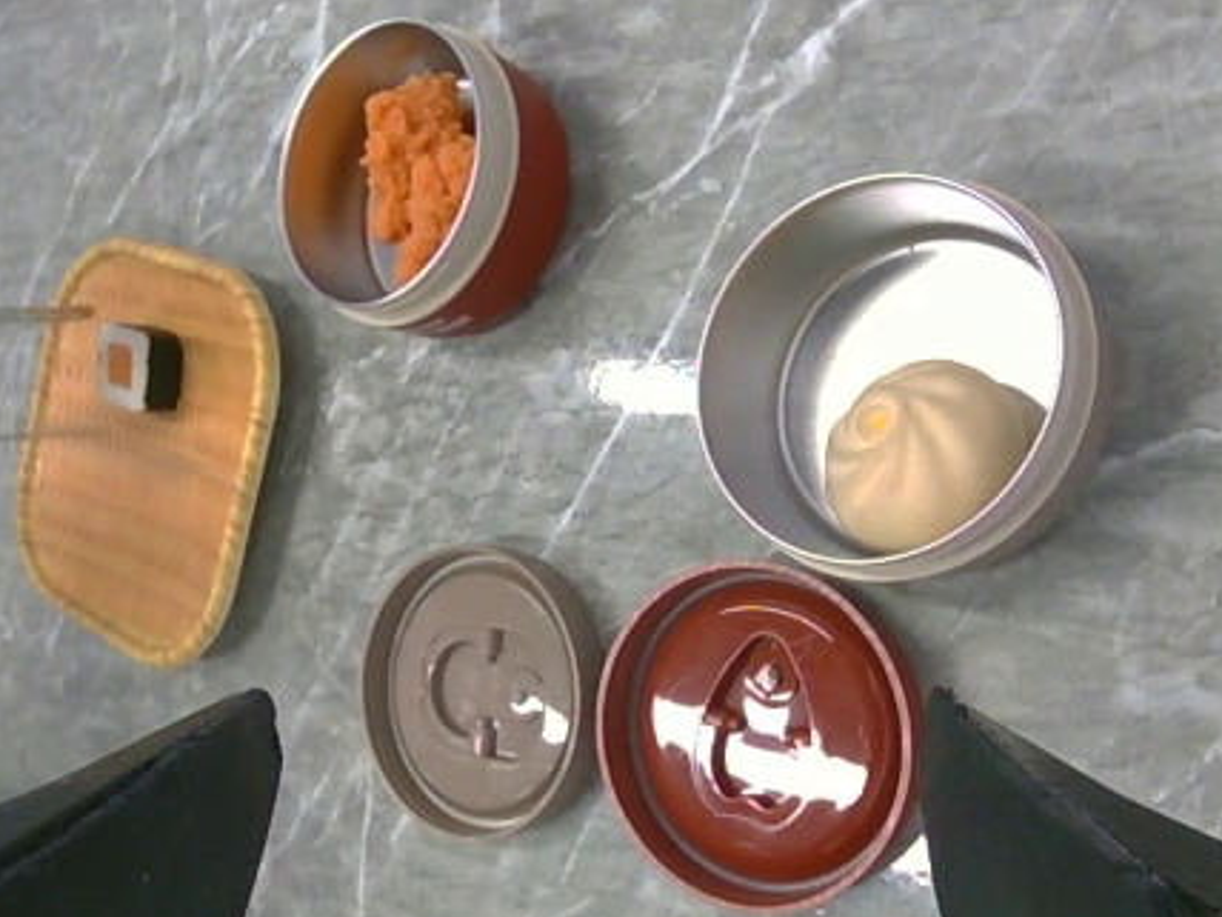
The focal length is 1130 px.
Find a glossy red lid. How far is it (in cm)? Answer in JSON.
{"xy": [760, 732], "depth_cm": 38.3}
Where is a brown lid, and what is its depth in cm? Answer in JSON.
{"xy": [478, 689], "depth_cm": 45.7}
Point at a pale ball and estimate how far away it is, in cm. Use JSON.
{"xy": [932, 447], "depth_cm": 30.4}
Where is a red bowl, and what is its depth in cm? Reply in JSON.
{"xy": [512, 175], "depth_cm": 40.4}
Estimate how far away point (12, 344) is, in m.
0.679
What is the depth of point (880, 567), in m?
0.317
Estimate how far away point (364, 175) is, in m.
0.478
